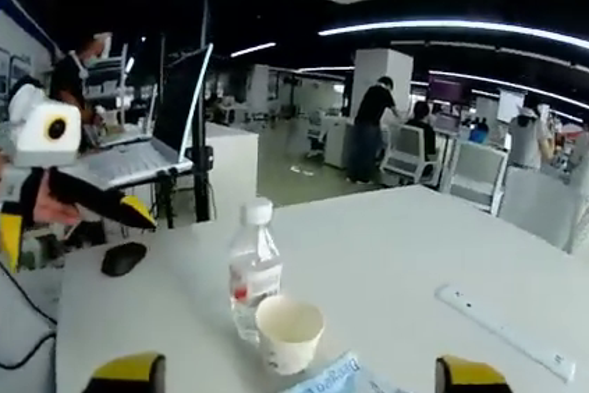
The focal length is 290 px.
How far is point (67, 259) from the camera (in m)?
0.459
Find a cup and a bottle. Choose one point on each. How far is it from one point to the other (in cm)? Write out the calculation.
Cup: at (290, 325), depth ≈ 28.4 cm
Bottle: at (256, 264), depth ≈ 29.7 cm
Gap across the image ≈ 7.0 cm
Depth gap = 29.7 − 28.4 = 1.3 cm
Total distance = √(gap across the image² + depth gap²) = √(7.0² + 1.3²) = 7.1 cm
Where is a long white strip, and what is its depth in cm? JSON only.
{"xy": [451, 294], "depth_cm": 45.5}
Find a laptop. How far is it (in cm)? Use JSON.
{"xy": [126, 165], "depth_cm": 54.9}
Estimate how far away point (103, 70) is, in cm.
327.2
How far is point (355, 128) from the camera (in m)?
3.521
